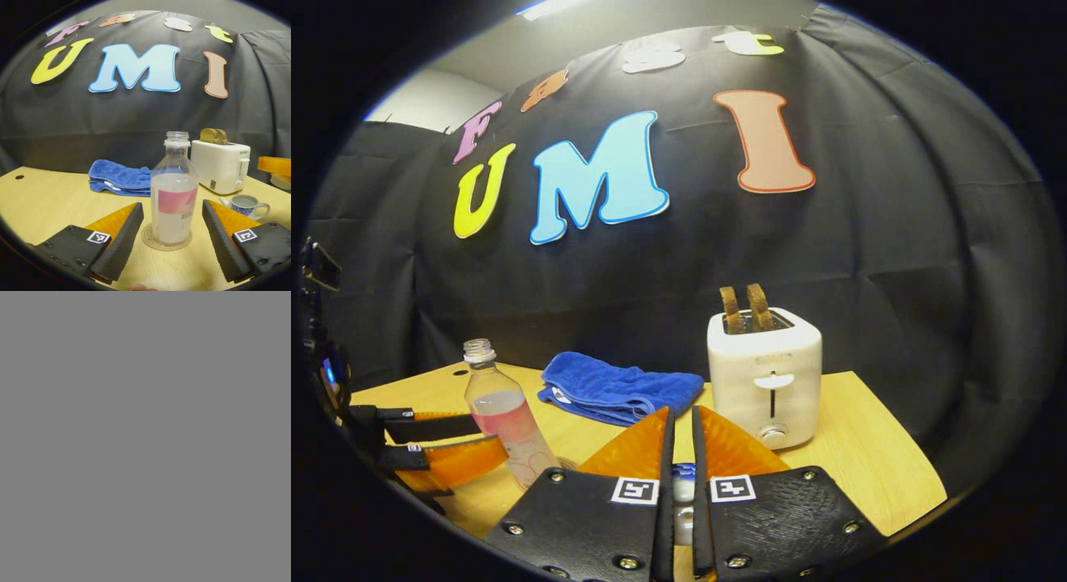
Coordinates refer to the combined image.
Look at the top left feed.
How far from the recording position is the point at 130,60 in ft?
1.580

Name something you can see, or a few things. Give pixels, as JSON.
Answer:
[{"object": "upright water bottle", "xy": [173, 198]}, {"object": "coaster", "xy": [165, 243]}, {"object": "teapot", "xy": [245, 204]}]

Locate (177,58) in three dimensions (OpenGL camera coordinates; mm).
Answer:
(126, 481, -477)

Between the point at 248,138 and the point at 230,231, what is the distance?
0.642 m

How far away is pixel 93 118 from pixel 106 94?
0.416 feet

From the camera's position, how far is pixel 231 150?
0.300 meters

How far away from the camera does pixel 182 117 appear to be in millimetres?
511

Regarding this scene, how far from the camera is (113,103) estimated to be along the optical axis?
50.7 centimetres

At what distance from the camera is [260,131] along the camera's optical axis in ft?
1.593

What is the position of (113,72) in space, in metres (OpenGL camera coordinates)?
(-0.159, 0.371, -0.490)

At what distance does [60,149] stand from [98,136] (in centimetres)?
22.8

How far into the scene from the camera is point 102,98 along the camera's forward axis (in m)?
0.505

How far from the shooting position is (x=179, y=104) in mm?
504

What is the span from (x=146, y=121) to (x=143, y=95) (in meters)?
0.122

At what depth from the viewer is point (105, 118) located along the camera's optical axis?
515 mm
